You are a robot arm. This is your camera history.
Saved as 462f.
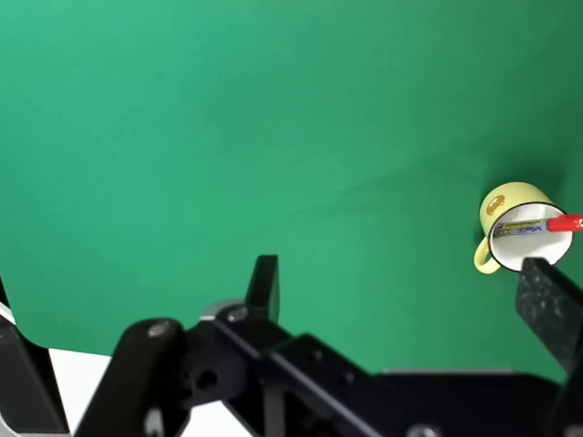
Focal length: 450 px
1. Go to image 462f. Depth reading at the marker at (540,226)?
52 centimeters
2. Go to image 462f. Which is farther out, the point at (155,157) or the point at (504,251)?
the point at (155,157)
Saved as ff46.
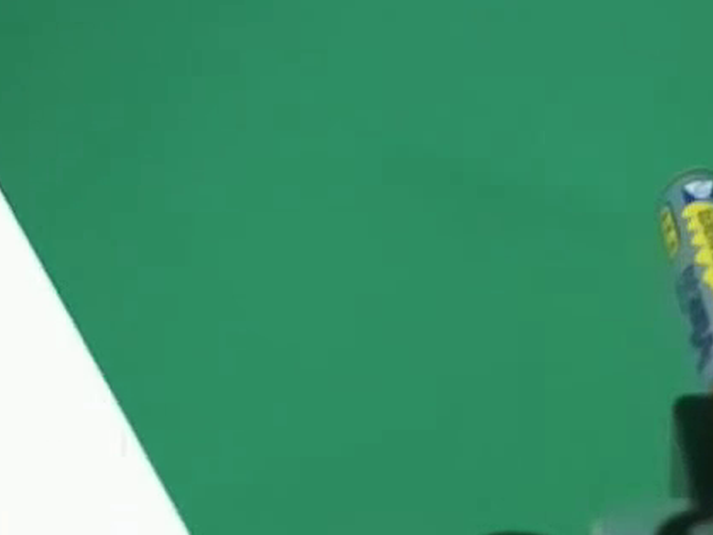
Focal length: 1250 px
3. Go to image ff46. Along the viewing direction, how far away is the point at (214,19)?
66 centimeters
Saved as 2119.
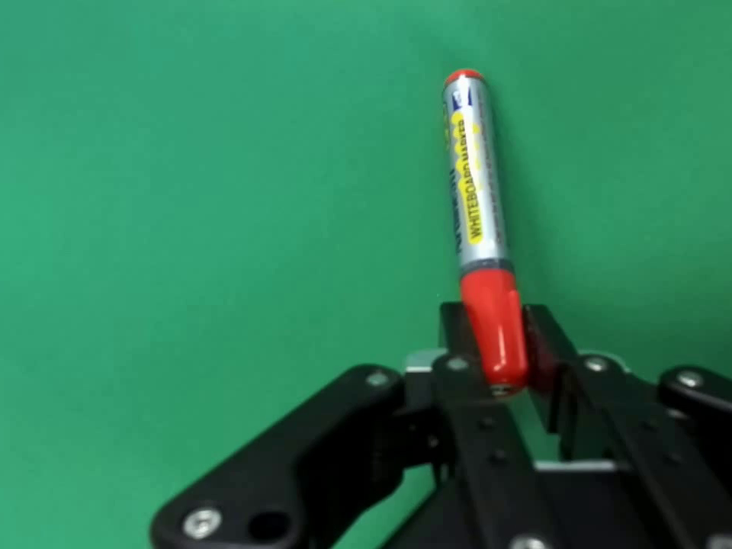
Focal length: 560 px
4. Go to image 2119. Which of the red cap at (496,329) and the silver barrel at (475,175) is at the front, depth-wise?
the red cap
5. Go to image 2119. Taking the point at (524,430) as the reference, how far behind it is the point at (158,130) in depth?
12 centimeters
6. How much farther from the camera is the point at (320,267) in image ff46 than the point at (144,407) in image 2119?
32 centimeters
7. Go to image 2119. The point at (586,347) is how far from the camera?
19 centimeters
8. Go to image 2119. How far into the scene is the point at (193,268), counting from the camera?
28 centimeters
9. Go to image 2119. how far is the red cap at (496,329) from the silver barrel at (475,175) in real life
6 centimeters
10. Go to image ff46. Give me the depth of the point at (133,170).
73 centimeters
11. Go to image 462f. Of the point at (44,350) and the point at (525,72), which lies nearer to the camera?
the point at (525,72)
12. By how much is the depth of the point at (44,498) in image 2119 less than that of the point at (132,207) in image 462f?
40 centimeters
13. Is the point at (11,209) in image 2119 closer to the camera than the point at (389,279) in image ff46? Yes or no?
yes
